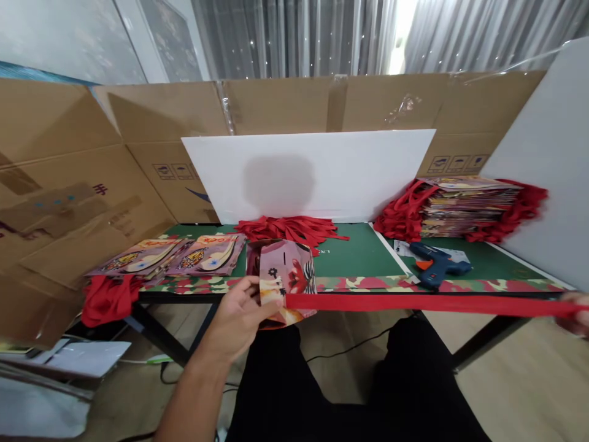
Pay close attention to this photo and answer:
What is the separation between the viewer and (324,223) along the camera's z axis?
31.14 inches

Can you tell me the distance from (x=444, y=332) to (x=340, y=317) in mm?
514

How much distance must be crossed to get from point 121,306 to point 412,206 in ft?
2.873

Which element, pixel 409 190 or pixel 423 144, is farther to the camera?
pixel 409 190

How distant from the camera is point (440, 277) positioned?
478 millimetres

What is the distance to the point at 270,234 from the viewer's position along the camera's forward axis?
72.2 cm

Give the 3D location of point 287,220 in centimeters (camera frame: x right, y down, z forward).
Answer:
(-2.6, -0.3, 78.2)

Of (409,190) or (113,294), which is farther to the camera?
(409,190)

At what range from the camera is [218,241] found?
693 mm

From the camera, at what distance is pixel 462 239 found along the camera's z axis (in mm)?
702

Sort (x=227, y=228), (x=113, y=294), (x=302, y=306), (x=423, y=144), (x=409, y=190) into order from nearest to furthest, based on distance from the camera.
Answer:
(x=302, y=306) < (x=113, y=294) < (x=423, y=144) < (x=409, y=190) < (x=227, y=228)

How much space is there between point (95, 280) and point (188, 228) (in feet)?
1.271

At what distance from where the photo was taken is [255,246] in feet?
1.155

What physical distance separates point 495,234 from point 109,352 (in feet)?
4.733

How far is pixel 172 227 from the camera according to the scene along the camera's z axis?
0.864 metres

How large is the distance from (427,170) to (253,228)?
2.241 feet

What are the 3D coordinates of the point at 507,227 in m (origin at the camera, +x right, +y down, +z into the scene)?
(0.657, 0.029, 0.591)

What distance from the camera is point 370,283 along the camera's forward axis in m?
0.495

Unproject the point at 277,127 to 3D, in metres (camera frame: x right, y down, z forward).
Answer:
(-0.050, -0.367, 0.578)

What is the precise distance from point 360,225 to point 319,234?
225mm

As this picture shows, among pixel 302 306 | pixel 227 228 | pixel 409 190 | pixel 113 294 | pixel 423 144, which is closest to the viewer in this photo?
pixel 302 306

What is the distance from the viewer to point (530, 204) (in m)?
0.550

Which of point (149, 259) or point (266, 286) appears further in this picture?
point (149, 259)
